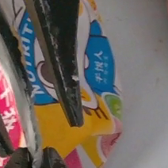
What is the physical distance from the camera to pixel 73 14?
104 millimetres

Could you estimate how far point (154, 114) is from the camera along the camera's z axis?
1.392 ft

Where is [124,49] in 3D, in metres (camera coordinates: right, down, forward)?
(0.048, -0.043, 0.448)

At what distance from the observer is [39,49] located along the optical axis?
0.732 ft

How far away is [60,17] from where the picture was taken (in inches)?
4.07

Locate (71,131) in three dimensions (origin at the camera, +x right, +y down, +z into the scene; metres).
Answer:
(-0.008, 0.028, 0.204)

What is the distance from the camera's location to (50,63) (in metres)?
0.114

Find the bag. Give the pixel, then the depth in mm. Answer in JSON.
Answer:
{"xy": [86, 66], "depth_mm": 275}

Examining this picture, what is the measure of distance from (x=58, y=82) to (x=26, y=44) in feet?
0.349

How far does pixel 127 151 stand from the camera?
0.406 meters

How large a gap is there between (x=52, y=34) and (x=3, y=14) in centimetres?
10.0

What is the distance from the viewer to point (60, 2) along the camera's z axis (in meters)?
0.100

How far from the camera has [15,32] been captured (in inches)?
8.04
